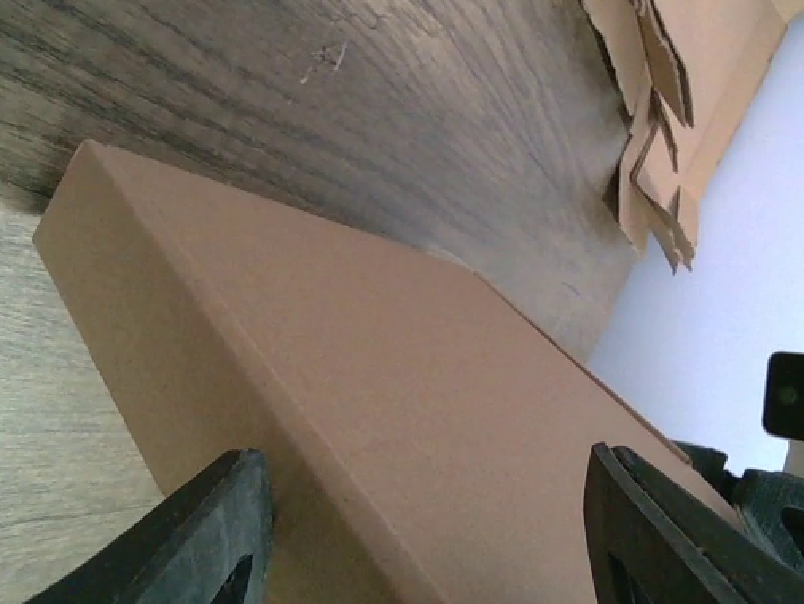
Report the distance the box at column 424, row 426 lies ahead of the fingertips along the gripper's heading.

29 mm

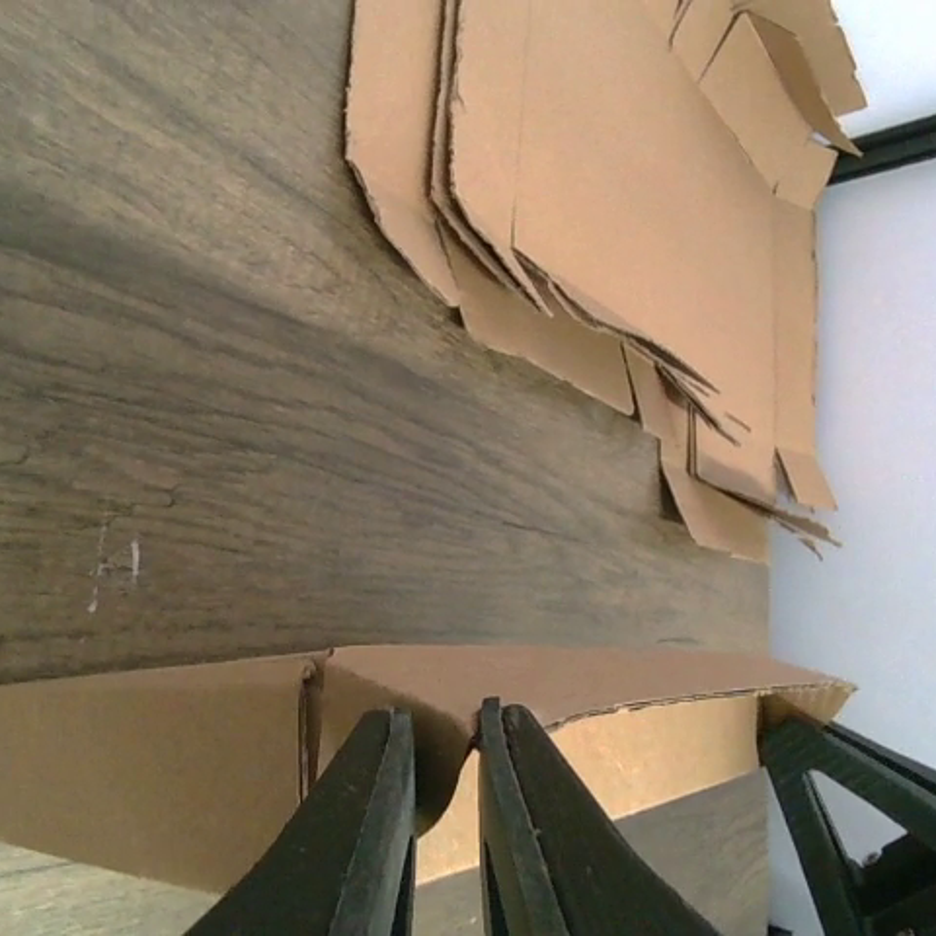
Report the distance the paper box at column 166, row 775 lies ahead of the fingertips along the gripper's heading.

30 mm

